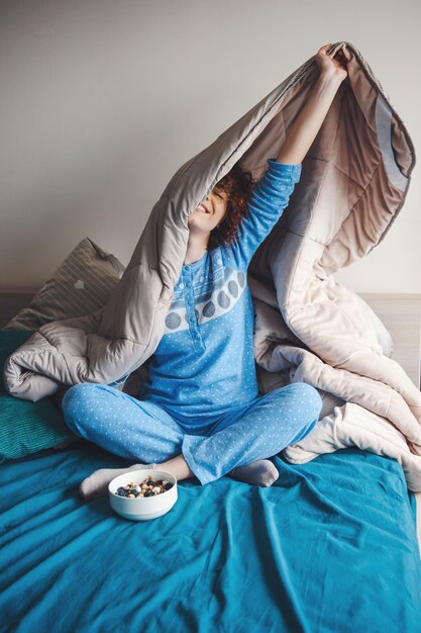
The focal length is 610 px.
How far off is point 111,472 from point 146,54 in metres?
1.38

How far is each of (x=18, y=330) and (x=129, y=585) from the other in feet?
3.46

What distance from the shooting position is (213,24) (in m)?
1.93

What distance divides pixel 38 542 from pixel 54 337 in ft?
2.04

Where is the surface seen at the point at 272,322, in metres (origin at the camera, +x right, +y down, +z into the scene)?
(0.17, 0.02, 1.72)

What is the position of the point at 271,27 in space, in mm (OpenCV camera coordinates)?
(188, -893, 1890)

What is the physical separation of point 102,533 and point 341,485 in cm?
51

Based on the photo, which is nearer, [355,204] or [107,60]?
[355,204]

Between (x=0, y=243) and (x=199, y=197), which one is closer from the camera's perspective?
(x=199, y=197)

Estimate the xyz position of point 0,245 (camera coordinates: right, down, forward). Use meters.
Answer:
(-0.77, -0.26, 2.23)

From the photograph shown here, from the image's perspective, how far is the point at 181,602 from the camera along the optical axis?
92 centimetres

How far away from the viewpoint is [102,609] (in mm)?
907

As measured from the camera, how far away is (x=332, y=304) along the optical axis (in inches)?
66.8

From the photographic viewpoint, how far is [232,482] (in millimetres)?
1342

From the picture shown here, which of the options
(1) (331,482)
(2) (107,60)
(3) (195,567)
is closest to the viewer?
(3) (195,567)

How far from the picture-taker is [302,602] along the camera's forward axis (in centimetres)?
90

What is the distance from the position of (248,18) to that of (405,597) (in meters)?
1.68

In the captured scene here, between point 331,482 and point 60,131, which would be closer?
point 331,482

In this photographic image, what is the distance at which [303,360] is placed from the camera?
1584 mm

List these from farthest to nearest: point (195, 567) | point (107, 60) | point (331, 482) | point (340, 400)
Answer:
point (107, 60) → point (340, 400) → point (331, 482) → point (195, 567)

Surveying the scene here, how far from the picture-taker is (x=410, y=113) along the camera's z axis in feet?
6.08

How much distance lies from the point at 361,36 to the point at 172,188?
838 mm

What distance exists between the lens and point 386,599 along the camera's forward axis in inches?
36.0
